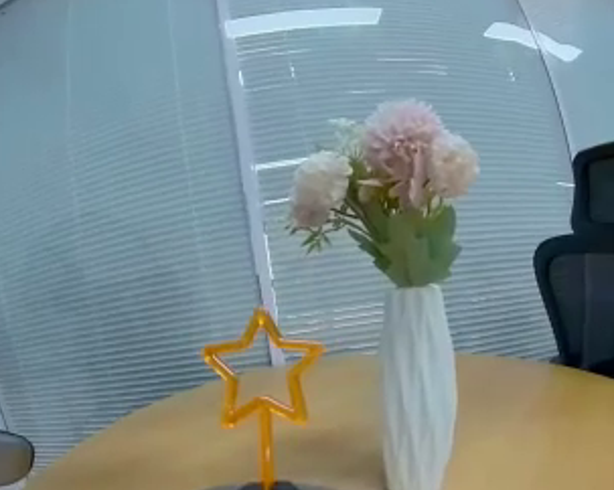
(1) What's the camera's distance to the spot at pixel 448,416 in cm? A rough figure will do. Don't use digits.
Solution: twenty-three centimetres
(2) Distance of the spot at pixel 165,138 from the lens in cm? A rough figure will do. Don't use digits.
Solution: eighty-six centimetres
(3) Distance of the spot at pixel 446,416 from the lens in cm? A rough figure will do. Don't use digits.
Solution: twenty-three centimetres
